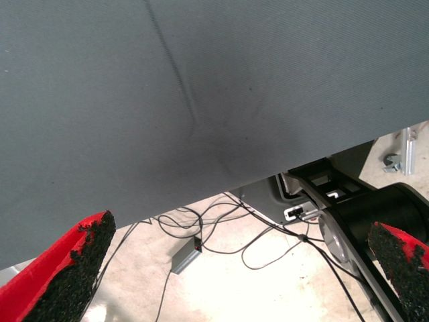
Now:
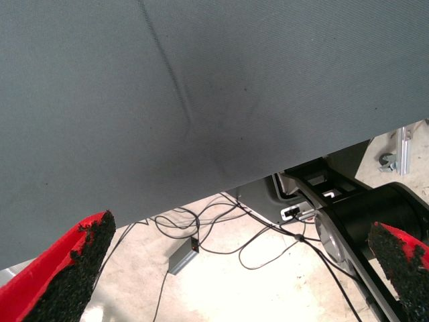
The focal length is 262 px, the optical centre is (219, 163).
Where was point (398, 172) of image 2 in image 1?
[403, 172]
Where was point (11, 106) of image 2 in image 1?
[19, 105]
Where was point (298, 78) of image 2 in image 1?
[303, 77]
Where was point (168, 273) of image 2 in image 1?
[171, 272]
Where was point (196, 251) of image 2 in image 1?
[199, 251]
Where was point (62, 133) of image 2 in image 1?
[68, 132]
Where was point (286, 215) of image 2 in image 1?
[289, 215]
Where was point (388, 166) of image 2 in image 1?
[392, 166]
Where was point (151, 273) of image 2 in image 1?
[154, 272]
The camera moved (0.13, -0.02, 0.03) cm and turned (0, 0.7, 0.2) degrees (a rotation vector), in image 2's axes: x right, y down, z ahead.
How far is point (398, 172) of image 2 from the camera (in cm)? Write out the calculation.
In image 1: (403, 172)
Lens distortion: small
Without the rotation = (403, 172) rotated by (0, -0.7, -0.2) degrees = (398, 171)
Disparity in y = 171 - 172 = -1 px, too small to triangulate
Estimated depth ≈ 119.5 cm
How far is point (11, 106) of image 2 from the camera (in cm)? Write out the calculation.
In image 1: (19, 105)
Lens distortion: small
Without the rotation = (19, 105) rotated by (0, -0.7, -0.2) degrees = (14, 105)
Disparity in x = 14 - 11 = 3 px, too small to triangulate
Estimated depth ≈ 17.1 cm
